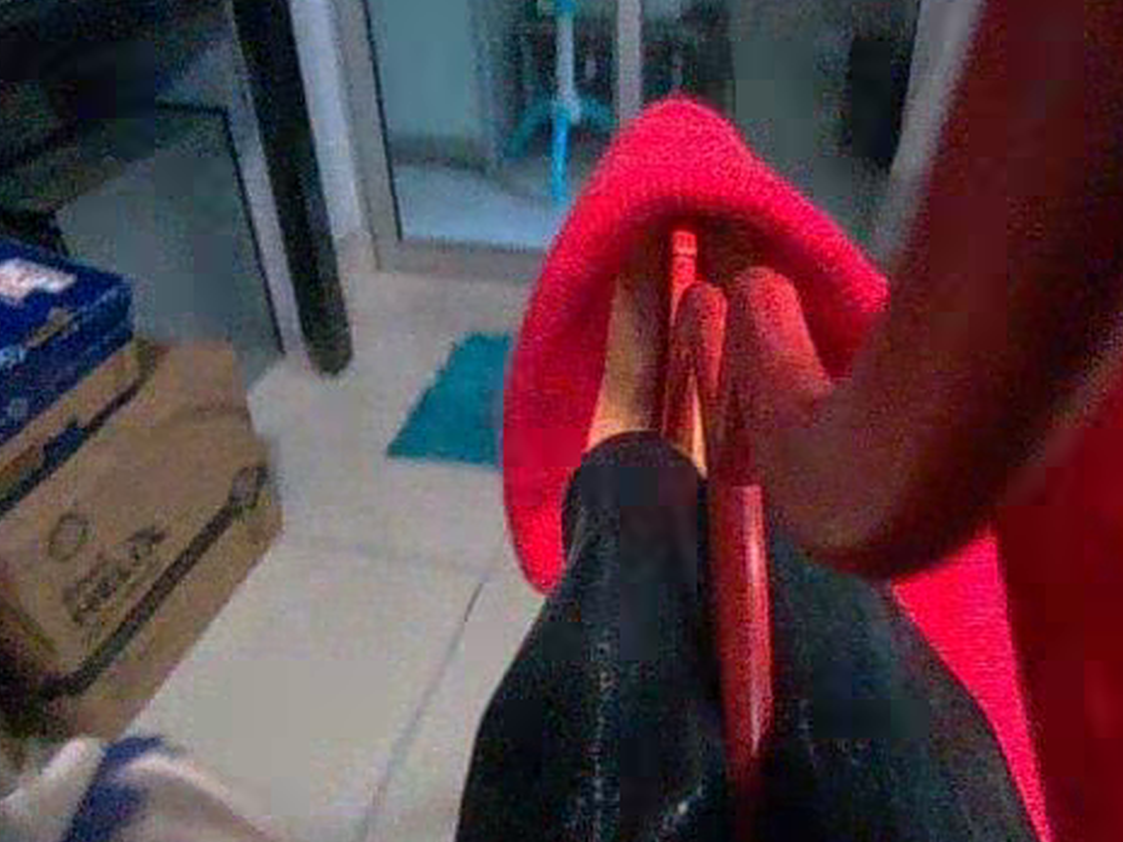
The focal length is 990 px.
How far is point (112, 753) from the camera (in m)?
0.873
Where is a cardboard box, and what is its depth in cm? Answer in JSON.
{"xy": [68, 577], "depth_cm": 86.5}
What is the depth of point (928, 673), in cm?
6.5
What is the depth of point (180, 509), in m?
0.995
